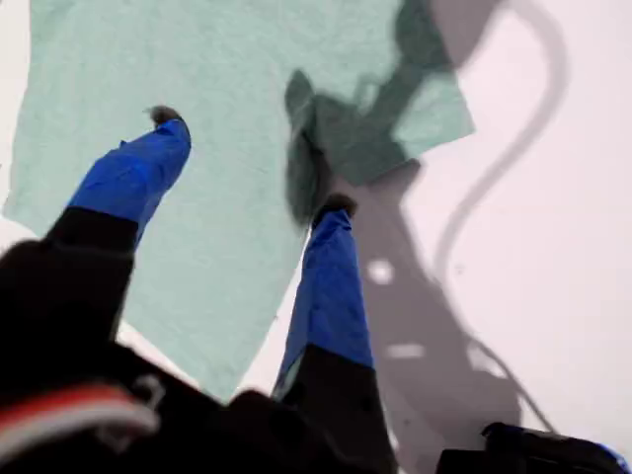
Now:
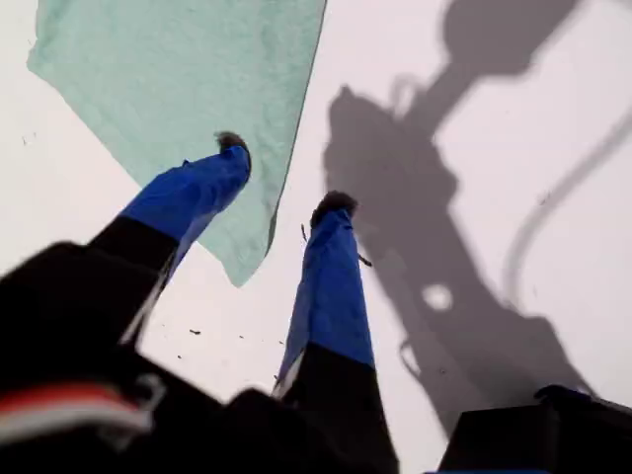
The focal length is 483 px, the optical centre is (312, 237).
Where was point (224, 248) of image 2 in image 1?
[196, 331]
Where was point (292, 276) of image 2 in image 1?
[260, 347]
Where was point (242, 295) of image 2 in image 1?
[218, 371]
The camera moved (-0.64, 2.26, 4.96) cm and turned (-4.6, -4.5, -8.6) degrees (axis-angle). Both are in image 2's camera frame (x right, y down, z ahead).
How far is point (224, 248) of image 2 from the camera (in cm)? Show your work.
Same point in image 1: (196, 331)
Lens distortion: small
Corrected for the turn = (196, 331) rotated by (4.6, 4.5, 8.6) degrees = (227, 275)
Shift in y = 275 − 248 = 27 px
Pixels from centre = 275 − 237 = 38 px
Depth = (focal length × move down − pixels from centre × move ahead) / shift = (483 × 2.26 − 38 × 4.96) / 27 = (1091.58 − 188.48) / 27 = 903.1 / 27 = 33.4 cm
